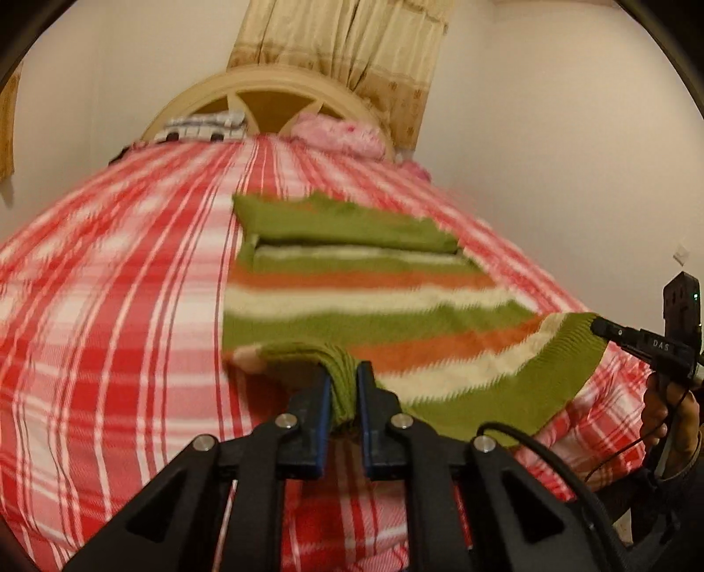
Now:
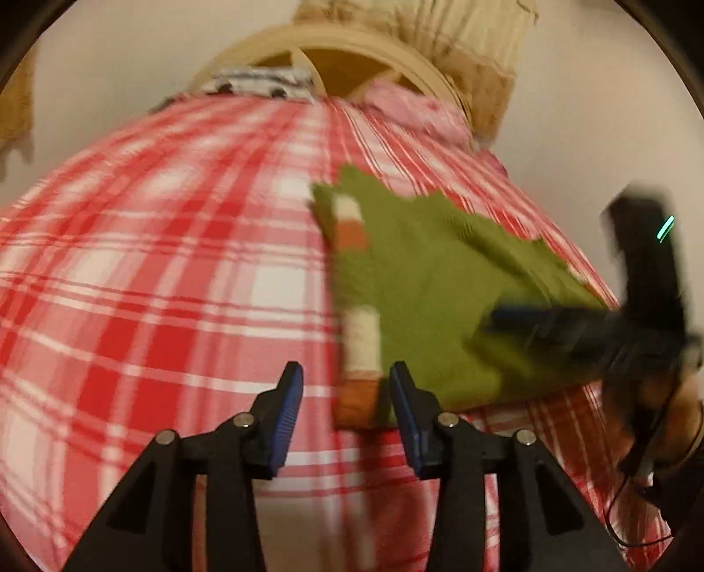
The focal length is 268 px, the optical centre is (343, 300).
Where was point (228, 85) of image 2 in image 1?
[174, 133]
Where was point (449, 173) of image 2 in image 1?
[348, 180]
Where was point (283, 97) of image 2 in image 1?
[220, 139]
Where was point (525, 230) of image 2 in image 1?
[406, 210]
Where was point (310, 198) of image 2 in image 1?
[230, 207]
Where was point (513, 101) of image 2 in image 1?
[429, 110]
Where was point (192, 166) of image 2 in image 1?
[158, 197]
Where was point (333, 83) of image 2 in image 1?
[266, 122]
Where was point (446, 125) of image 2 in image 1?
[362, 143]
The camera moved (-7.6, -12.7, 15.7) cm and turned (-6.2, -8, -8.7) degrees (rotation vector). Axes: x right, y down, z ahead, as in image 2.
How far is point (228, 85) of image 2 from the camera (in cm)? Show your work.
In image 1: (174, 133)
Lens distortion: too large to triangulate
Estimated depth ≈ 87.4 cm
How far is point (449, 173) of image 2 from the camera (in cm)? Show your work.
In image 1: (348, 180)
Lens distortion: too large to triangulate
Estimated depth ≈ 55.2 cm
